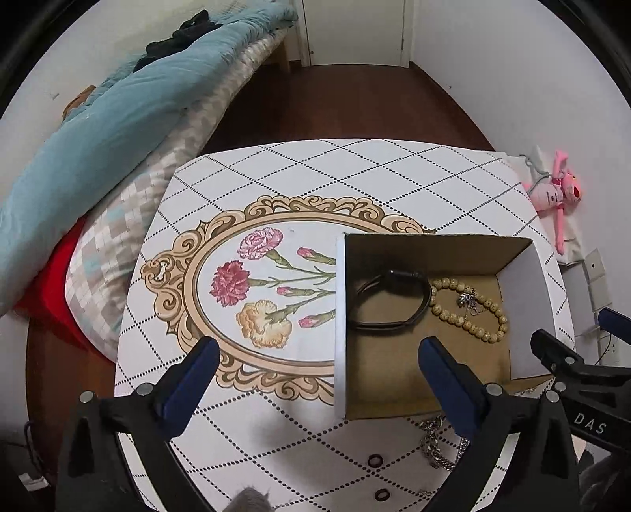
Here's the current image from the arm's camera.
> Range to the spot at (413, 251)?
Relative to the camera, the spot at (413, 251) sits at a depth of 17.9 cm.
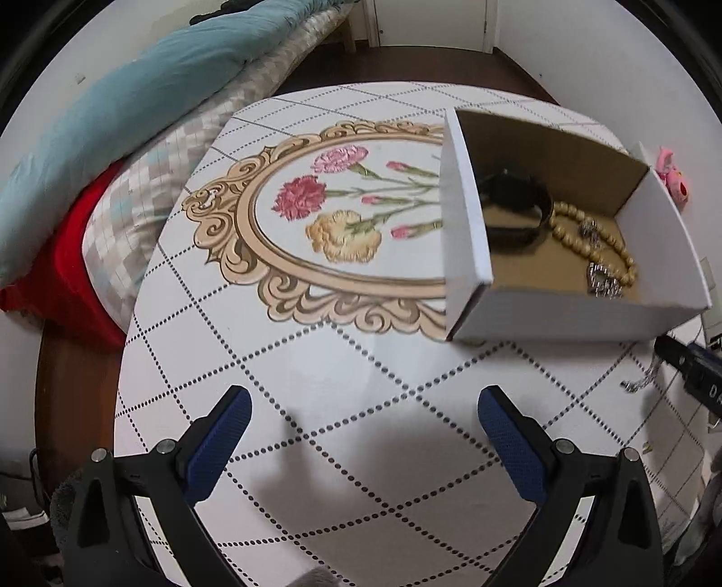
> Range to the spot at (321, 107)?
Relative to the camera, the spot at (321, 107) sits at a depth of 26.2 cm.
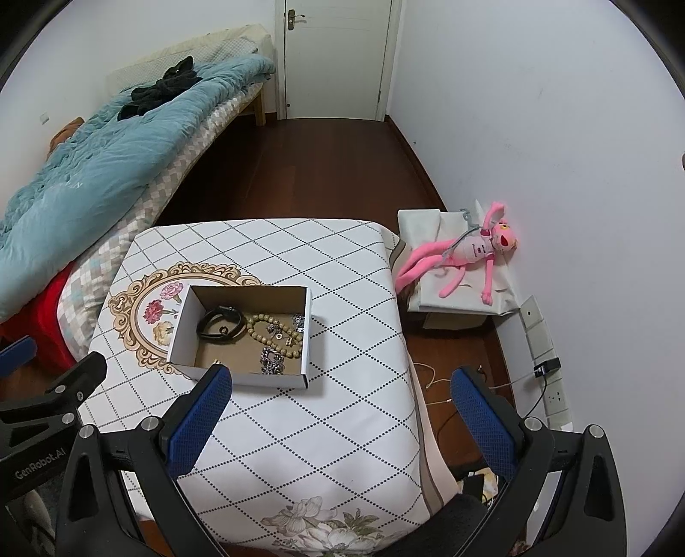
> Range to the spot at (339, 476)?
Relative to the camera, the spot at (339, 476) sits at a depth of 27.7 cm.
